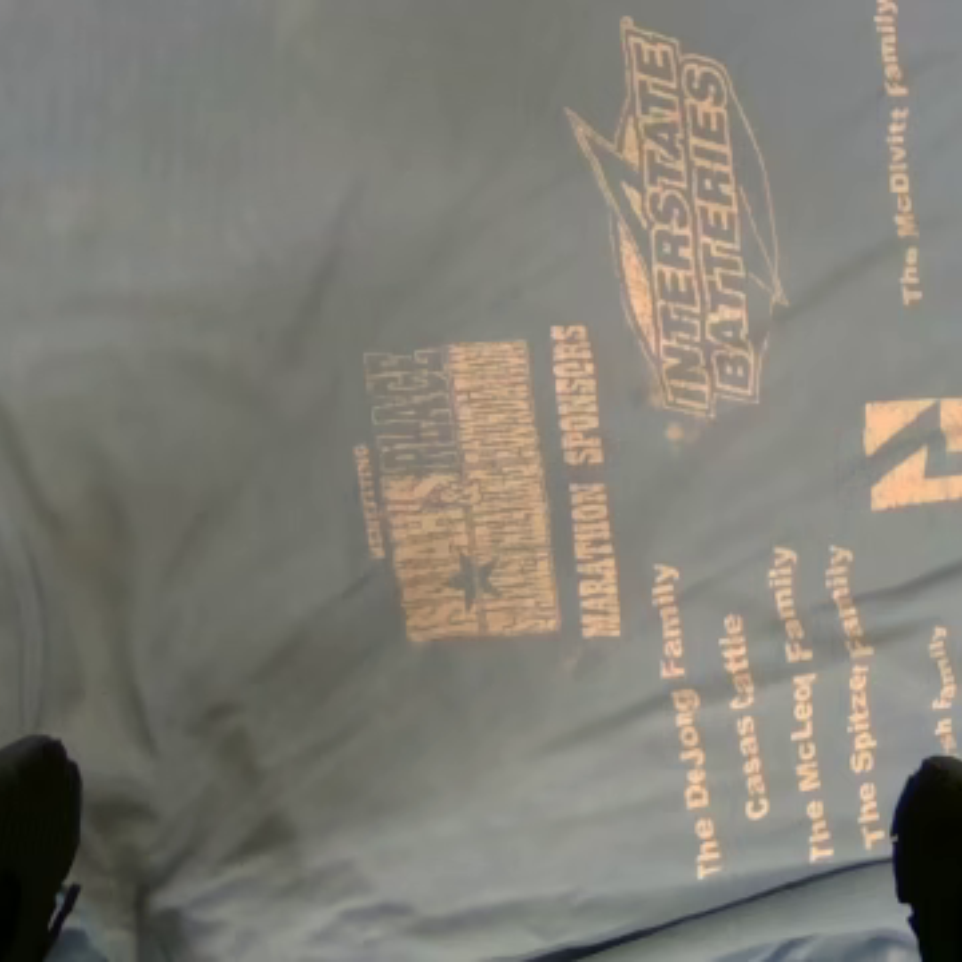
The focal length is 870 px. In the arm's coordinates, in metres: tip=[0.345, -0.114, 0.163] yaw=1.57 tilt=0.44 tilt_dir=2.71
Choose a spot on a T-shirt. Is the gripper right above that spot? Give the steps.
T-shirt: pixel (607, 412)
Spot straight below the gripper: (386, 564)
Gap right in the image ≈ 0.066 m
Gap up in the image ≈ 0.046 m
Image right, in the arm's axes = (cos(yaw), sin(yaw)) = (cos(1.57), sin(1.57)) = (0.001, 1.000)
Image up, in the arm's axes = (-sin(yaw), cos(yaw)) = (-1.000, 0.001)
Move = gap right · image right + gap up · image up = 0.066 · (0.001, 1.000) + 0.046 · (-1.000, 0.001) = (-0.046, 0.066) m
Target = tip + move = (0.345, -0.114) + (-0.046, 0.066) = (0.299, -0.048) m
Length of the move = √((-0.046)² + 0.066²) = 0.080 m
Lined up (within 0.02 m)? 0.080 ≥ 0.02, so no
